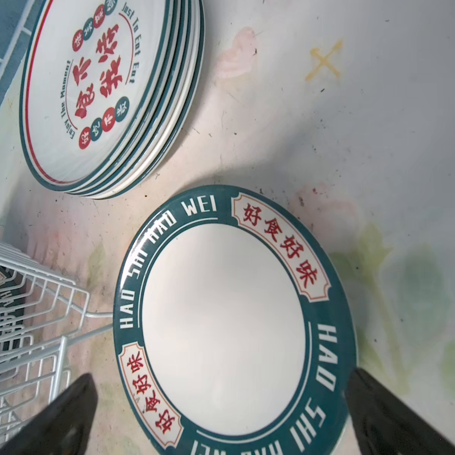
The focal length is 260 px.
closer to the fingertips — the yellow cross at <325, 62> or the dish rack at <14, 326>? yellow cross
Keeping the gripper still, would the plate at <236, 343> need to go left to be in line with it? Yes
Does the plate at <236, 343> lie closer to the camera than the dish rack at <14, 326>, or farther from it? closer
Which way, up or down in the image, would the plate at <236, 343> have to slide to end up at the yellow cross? up
